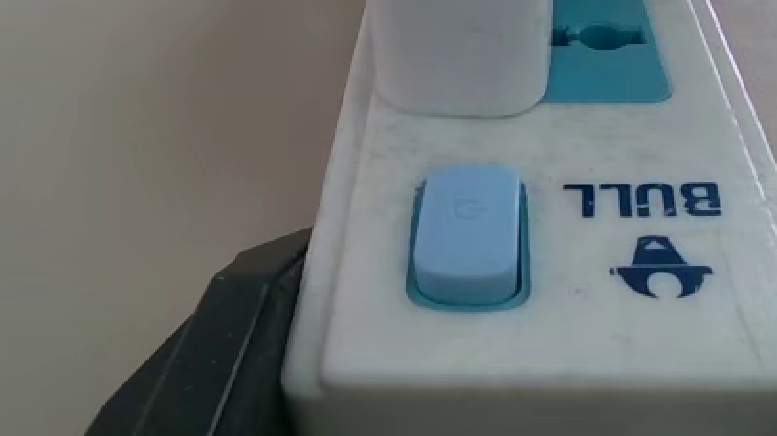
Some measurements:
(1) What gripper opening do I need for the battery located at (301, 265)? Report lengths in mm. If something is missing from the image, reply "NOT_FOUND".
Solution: NOT_FOUND
